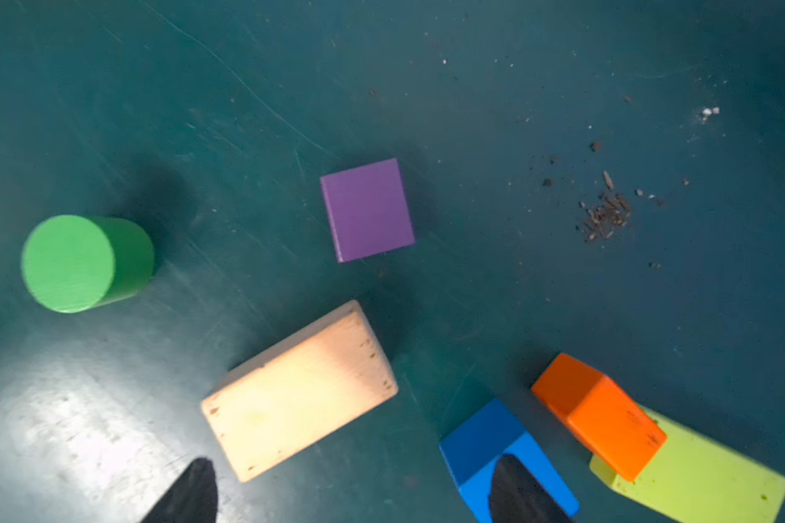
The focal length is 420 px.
Question: If you cut the photo vertically between the blue block near [485, 445] and the lone purple brick near [367, 210], would the lone purple brick near [367, 210] be on the left-hand piece?
Answer: Yes

Question: In which direction, leftward or rightward from the camera, would a sideways sweep of the blue block near [485, 445] bring it into contact with the tan block near [298, 388]?
Answer: Leftward

Question: Compared with the lone purple brick near [367, 210], does the blue block near [485, 445] have more room between it and the photo's bottom edge?
Answer: No

